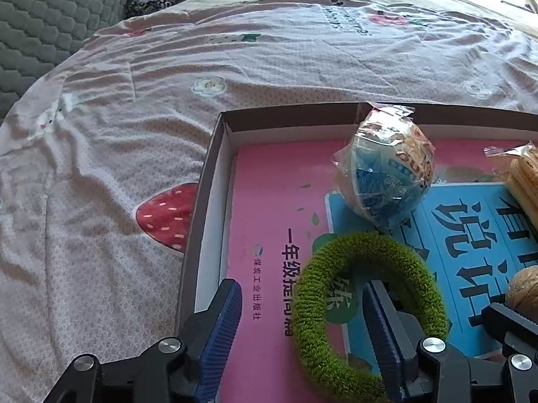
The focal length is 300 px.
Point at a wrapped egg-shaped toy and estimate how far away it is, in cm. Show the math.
Position in the image: (382, 177)
Edges: (351, 138), (427, 190)
Apparent size = √((427 - 351)² + (190 - 138)²) = 92 px
True size ≈ 4.7 cm
Depth = focal length × true size / apparent size = 300 × 4.7 / 92 = 15.3 cm
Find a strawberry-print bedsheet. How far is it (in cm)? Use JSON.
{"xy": [87, 146], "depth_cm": 22.7}
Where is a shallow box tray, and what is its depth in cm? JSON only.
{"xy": [211, 186], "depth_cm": 16.6}
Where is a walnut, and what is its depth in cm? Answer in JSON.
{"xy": [534, 293], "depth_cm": 11.3}
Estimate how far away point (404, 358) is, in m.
0.070
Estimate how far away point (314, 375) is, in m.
0.107
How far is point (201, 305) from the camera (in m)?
0.129
